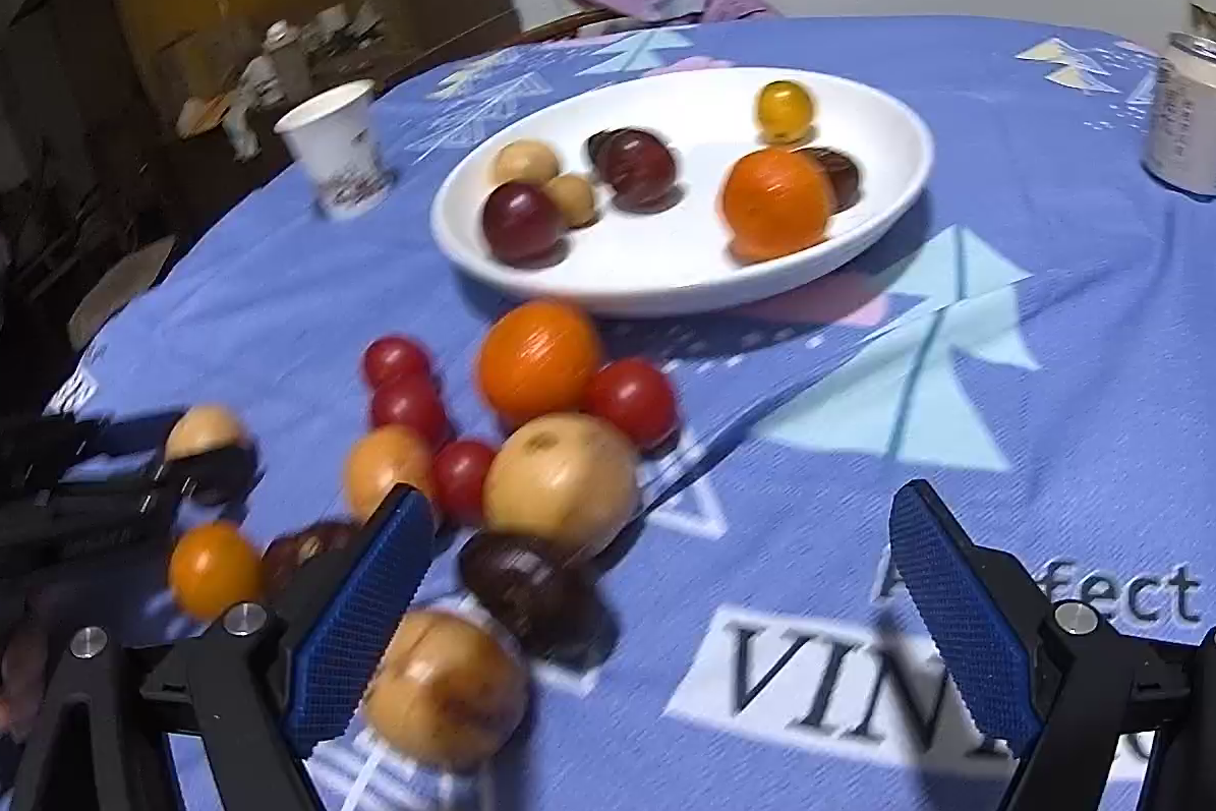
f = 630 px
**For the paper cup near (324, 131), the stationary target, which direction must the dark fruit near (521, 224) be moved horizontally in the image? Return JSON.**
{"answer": "left"}

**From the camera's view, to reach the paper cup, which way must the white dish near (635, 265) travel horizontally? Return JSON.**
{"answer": "left"}

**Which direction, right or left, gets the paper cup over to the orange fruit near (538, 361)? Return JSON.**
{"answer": "right"}

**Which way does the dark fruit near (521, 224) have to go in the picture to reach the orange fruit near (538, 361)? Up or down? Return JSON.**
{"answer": "down"}

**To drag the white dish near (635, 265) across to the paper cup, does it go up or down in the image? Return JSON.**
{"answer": "up"}

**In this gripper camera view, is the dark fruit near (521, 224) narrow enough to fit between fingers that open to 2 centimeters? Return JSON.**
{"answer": false}

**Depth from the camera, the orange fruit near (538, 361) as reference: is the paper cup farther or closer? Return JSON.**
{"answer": "farther"}

